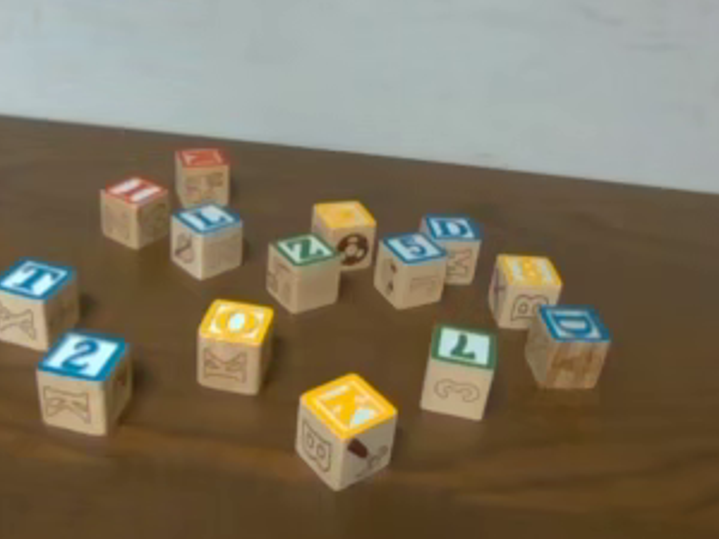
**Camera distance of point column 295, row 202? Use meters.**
0.537

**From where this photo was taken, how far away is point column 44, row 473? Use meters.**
0.309

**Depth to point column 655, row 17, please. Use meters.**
0.563

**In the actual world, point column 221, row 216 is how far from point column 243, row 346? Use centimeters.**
11.3

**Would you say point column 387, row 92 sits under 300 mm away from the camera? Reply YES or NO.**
NO

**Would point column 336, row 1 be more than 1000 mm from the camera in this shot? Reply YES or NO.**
NO

